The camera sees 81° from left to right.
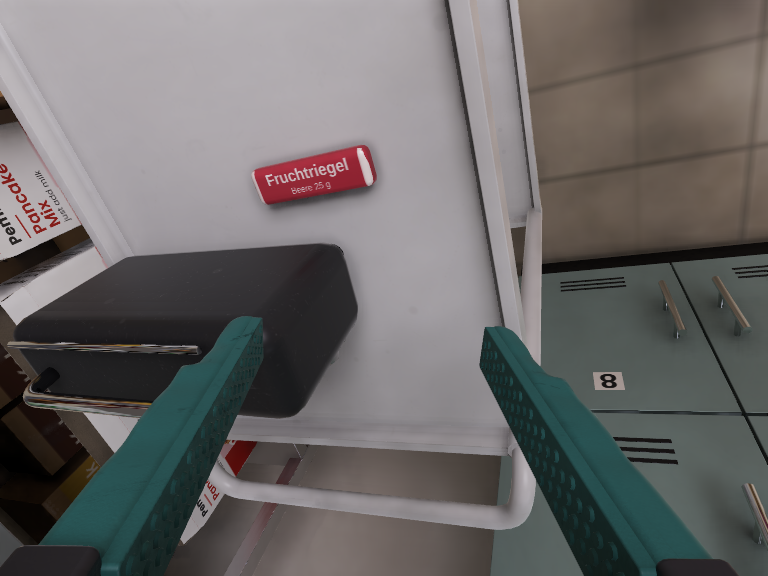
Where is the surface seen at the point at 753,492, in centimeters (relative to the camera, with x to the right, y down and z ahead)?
(37.1, 20.6, 45.0)

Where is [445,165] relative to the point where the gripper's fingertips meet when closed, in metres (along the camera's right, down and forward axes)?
(0.051, -0.114, 0.175)

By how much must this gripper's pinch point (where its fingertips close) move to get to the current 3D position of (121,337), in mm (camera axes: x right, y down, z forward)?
(-184, 15, 153)

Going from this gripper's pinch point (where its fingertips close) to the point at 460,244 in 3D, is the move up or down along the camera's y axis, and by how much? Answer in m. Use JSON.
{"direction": "up", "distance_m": 0.056}

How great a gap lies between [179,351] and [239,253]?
0.128 meters

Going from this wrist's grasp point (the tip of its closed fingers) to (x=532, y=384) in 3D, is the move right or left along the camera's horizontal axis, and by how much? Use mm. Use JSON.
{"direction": "right", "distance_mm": 46}

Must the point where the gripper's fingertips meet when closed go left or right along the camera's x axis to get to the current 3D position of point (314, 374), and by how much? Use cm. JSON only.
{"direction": "left", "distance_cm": 4.7}

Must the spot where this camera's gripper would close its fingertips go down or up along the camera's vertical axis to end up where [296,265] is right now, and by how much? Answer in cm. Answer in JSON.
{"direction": "up", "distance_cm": 3.8}

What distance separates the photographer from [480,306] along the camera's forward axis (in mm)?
397

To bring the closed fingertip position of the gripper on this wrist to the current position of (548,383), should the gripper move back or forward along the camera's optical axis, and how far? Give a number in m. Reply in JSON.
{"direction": "back", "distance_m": 0.040}

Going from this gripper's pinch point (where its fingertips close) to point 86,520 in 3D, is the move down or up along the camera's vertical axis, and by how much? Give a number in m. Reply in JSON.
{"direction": "down", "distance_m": 0.018}

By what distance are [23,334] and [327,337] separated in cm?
24.4

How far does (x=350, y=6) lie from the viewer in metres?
0.305

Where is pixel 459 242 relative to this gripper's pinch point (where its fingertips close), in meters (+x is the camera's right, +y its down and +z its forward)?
(0.066, -0.058, 0.204)

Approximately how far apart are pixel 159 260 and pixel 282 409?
0.707 ft

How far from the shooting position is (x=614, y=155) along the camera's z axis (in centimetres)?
94.4

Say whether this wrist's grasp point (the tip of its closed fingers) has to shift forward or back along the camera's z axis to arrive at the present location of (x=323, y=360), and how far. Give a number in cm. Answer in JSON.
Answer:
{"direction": "forward", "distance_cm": 17.3}

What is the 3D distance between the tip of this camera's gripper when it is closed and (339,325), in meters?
0.203

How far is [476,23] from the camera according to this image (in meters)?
0.285

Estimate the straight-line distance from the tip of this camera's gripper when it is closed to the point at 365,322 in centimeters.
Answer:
27.9
